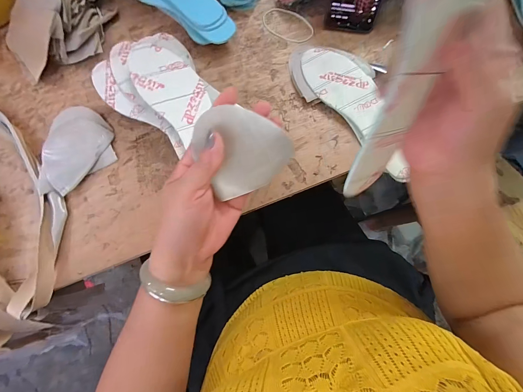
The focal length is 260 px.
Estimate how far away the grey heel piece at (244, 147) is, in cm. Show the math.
Endpoints: (212, 106), (259, 189)
Actual size: about 8.6 cm
Apparent size = sqrt((259 - 212)^2 + (189 - 106)^2) = 95 px
Distance from the camera = focal length * actual size / apparent size = 260 * 8.6 / 95 = 23.5 cm
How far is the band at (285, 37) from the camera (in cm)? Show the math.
Endpoints: (263, 14), (313, 36)
Actual size: about 8.8 cm
Apparent size = sqrt((313 - 263)^2 + (36 - 14)^2) = 55 px
Distance from the camera = focal length * actual size / apparent size = 260 * 8.8 / 55 = 41.6 cm
